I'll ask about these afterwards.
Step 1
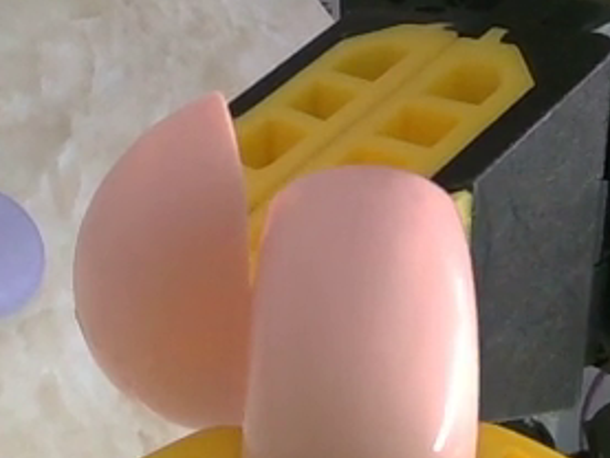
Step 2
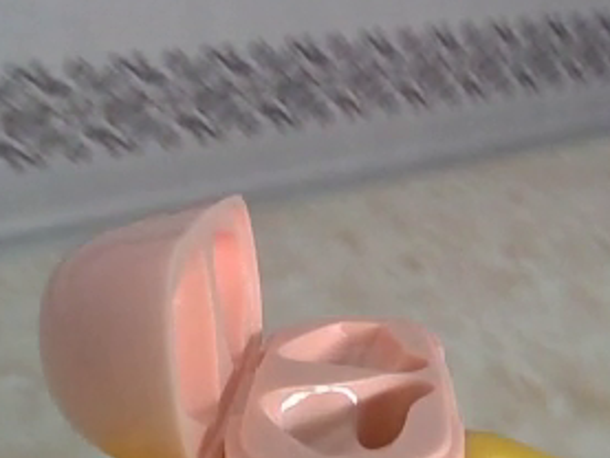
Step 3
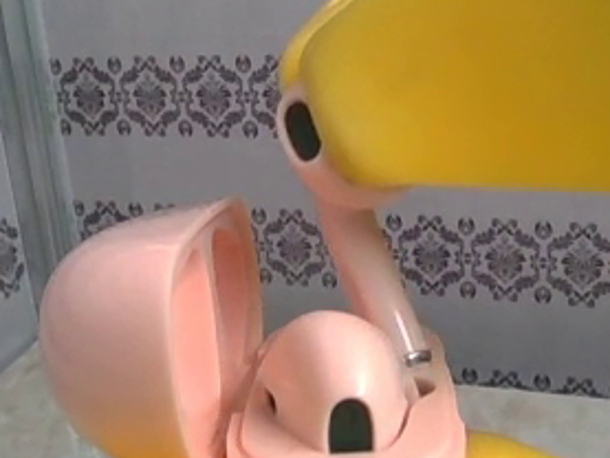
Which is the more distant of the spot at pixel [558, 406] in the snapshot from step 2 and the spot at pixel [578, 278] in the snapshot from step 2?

spot at pixel [578, 278] in the snapshot from step 2

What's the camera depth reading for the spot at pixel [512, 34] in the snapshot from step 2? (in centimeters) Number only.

66.9

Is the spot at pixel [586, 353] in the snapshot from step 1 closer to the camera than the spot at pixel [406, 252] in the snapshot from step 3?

Yes.

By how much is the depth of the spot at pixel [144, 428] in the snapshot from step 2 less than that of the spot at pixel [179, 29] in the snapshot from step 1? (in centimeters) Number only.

40.5

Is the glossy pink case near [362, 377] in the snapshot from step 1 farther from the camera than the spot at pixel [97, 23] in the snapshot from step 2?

No.

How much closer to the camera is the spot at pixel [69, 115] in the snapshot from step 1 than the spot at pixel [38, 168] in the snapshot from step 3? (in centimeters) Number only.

38.7

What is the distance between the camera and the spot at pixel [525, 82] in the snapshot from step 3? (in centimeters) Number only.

7.3

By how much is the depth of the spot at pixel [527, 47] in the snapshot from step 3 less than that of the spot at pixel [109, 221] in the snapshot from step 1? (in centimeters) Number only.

2.3

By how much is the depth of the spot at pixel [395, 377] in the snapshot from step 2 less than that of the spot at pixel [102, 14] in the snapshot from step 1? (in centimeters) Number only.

35.3

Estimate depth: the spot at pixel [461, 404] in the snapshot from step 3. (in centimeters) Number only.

63.3

